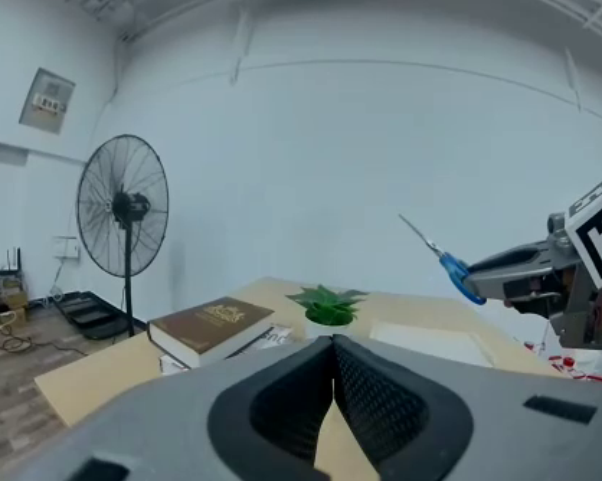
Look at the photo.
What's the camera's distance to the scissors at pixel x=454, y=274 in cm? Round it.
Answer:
The camera is 21 centimeters from the scissors at pixel x=454, y=274.
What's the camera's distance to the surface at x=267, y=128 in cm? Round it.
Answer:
The camera is 124 centimeters from the surface at x=267, y=128.
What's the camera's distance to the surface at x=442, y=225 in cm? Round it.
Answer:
The camera is 101 centimeters from the surface at x=442, y=225.
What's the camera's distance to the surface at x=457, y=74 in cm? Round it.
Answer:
The camera is 92 centimeters from the surface at x=457, y=74.
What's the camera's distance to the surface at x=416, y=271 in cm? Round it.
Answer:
The camera is 105 centimeters from the surface at x=416, y=271.
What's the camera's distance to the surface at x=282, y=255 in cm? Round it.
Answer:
The camera is 124 centimeters from the surface at x=282, y=255.
